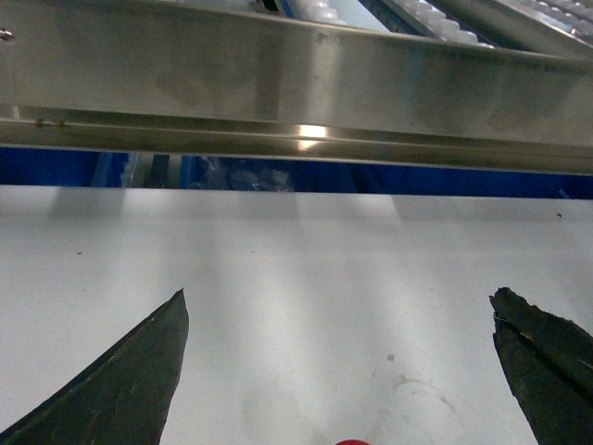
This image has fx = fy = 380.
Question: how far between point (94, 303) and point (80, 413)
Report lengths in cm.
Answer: 23.9 centimetres.

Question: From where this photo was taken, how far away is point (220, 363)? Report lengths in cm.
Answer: 26.5 centimetres.

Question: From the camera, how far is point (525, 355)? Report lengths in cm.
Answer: 8.5 centimetres.

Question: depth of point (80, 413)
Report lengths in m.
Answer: 0.066 metres.

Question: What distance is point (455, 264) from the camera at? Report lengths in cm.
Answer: 36.6 centimetres.

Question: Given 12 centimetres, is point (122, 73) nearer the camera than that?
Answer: No.

